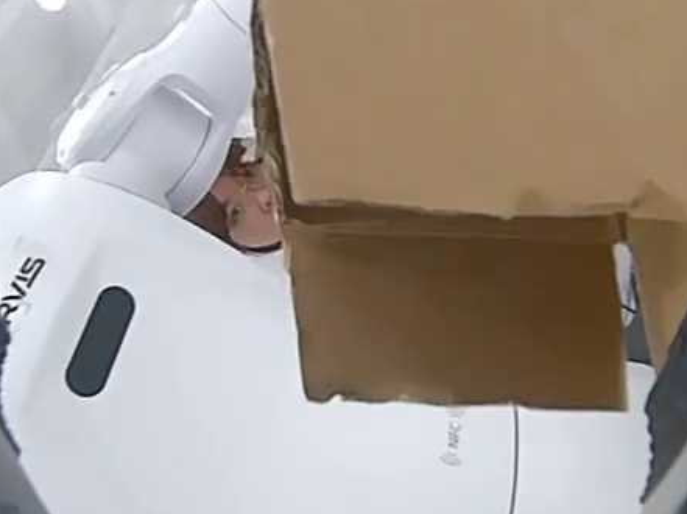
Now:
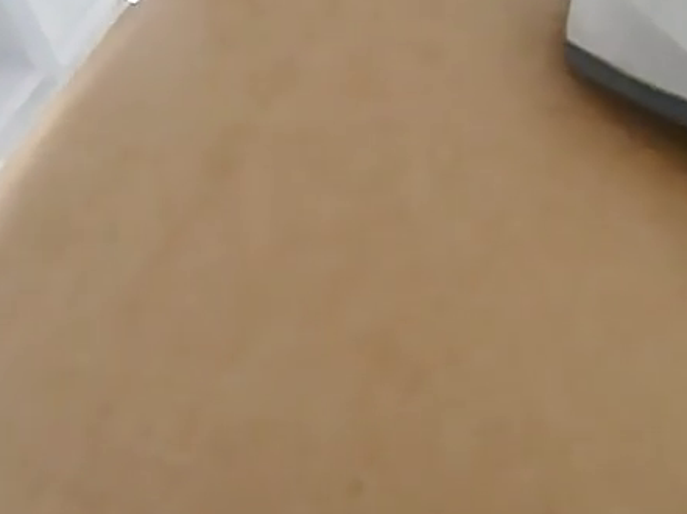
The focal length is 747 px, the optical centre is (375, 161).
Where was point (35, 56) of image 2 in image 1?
out of view
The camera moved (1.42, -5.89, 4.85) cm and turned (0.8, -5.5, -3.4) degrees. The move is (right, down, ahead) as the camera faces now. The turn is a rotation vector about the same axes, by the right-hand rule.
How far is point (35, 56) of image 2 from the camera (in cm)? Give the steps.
Match in image 1: out of view, so can't triangulate
Estimated depth ≈ 484.3 cm
